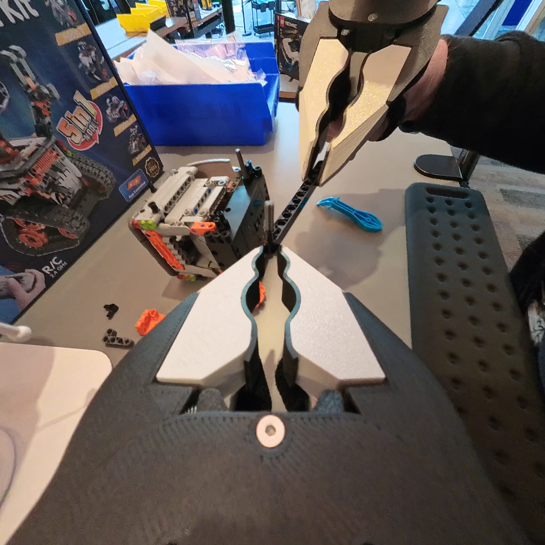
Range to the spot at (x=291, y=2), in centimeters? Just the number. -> 480
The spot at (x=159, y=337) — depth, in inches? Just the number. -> 3
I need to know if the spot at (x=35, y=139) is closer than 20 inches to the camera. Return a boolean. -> true
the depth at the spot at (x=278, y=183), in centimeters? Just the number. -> 38
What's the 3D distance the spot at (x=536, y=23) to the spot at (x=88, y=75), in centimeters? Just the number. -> 454
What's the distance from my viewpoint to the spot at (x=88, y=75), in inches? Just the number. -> 11
